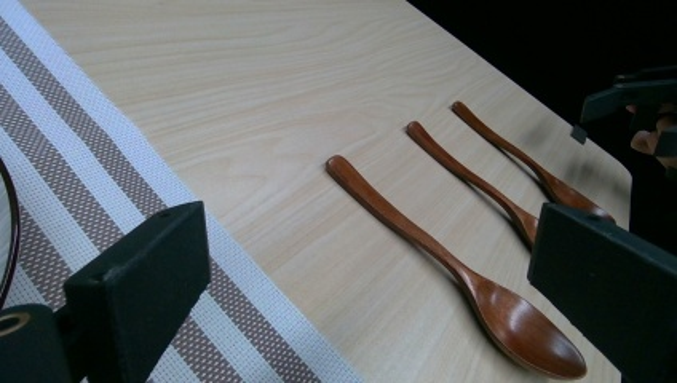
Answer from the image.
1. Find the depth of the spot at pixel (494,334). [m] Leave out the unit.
0.184
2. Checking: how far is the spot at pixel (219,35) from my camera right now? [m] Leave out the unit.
0.282
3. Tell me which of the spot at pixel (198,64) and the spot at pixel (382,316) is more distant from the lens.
spot at pixel (198,64)
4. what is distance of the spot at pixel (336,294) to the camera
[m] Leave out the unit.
0.174
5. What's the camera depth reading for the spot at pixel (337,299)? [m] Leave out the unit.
0.173
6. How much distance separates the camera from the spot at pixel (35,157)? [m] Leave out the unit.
0.158
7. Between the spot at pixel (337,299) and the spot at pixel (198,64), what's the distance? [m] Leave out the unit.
0.191
